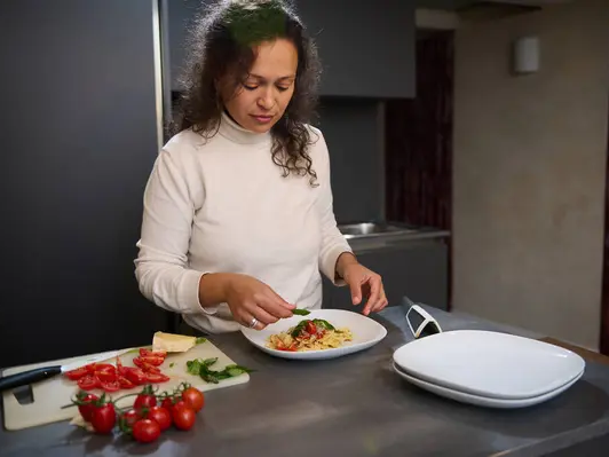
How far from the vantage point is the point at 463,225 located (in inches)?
160

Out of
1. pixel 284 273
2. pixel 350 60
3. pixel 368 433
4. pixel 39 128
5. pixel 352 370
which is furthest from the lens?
pixel 350 60

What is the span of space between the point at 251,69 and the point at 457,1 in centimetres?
281

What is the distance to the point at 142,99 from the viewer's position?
2078mm

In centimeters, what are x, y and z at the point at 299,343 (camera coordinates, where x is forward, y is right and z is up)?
(105, -1, -20)

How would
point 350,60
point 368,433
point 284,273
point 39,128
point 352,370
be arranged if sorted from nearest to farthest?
point 368,433 → point 352,370 → point 284,273 → point 39,128 → point 350,60

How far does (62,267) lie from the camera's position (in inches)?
79.0

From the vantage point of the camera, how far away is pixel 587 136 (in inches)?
122

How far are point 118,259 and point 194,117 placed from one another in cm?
93

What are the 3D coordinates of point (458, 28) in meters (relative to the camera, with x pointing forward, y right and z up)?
(3.90, 0.98, 1.27)

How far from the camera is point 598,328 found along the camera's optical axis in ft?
10.3

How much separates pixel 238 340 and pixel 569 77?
269 centimetres

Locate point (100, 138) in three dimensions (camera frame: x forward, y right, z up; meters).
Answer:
(2.03, -0.67, 0.30)

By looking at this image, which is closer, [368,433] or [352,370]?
[368,433]

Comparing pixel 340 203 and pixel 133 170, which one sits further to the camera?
pixel 340 203

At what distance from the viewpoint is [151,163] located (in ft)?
6.90

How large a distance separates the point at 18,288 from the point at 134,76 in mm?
779

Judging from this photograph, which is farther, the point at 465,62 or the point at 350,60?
the point at 465,62

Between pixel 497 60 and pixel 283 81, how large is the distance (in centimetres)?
281

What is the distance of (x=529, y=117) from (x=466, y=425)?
2999 millimetres

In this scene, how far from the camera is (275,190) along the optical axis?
1.33m

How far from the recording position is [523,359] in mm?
939

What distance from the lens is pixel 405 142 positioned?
445 centimetres
